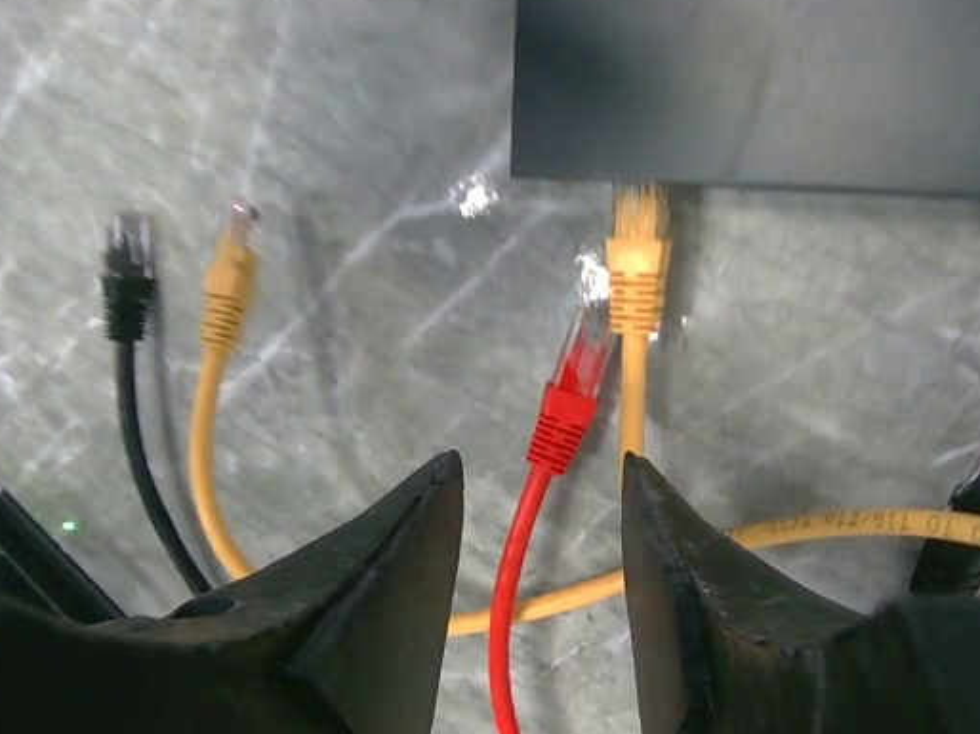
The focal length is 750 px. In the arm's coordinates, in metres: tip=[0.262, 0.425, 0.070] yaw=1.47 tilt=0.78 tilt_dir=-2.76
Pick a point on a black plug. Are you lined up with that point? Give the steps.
Black plug: at (128, 277)
Going straight down, the gripper lands at: (607, 428)
Gap right in the picture ≈ -0.175 m
Gap up in the picture ≈ 0.032 m
Picture right, in the arm's axes = (cos(yaw), sin(yaw)) = (cos(1.47), sin(1.47)) = (0.101, 0.995)
Picture up, in the arm's axes = (-sin(yaw), cos(yaw)) = (-0.995, 0.101)
Move = gap right × picture right + gap up × picture up = -0.175 × (0.101, 0.995) + 0.032 × (-0.995, 0.101) = (-0.050, -0.171) m
New position = tip + move = (0.262, 0.425) + (-0.050, -0.171) = (0.212, 0.254) m
Distance to move = √((-0.050)² + (-0.171)²) = 0.178 m
Lined up (within 0.02 m)? 0.178 ≥ 0.02, so no
